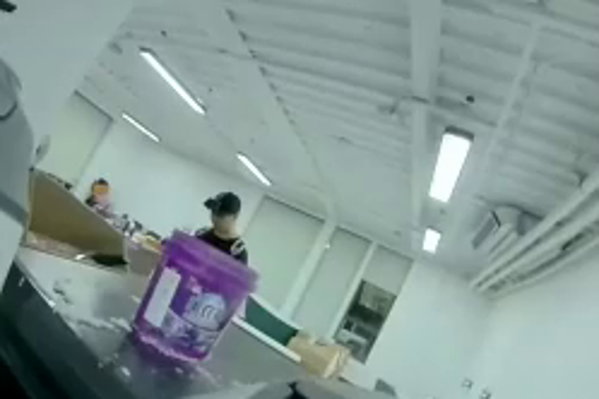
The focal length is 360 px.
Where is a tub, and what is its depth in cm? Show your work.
Pixel: (191, 296)
Endpoints: (150, 284), (227, 322)
Size in the image = √((227 − 150)² + (322 − 284)²) = 86 px
Real size ≈ 12.9 cm
Depth = focal length × real size ÷ size in the image = 360 × 12.9 ÷ 86 = 54.0 cm
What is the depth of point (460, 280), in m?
4.309
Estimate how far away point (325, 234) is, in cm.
482.7
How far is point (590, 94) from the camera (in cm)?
160.7
